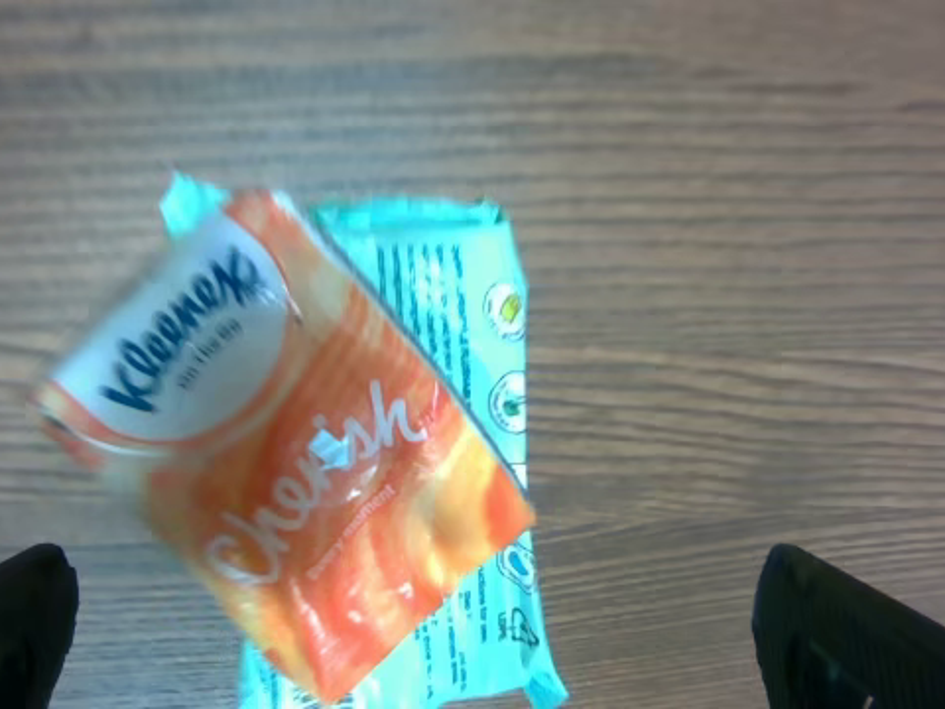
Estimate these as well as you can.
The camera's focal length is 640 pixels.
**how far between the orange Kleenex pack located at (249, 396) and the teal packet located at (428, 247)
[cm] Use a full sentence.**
The orange Kleenex pack located at (249, 396) and the teal packet located at (428, 247) sit about 5.1 cm from each other.

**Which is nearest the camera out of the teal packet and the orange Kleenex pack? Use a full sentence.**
The nearer to the camera, of the teal packet and the orange Kleenex pack, is the orange Kleenex pack.

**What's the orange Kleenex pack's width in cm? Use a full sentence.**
The orange Kleenex pack measures 5.0 cm across.

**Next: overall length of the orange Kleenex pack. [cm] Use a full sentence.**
Tip to tip, the orange Kleenex pack measures about 7.3 cm.

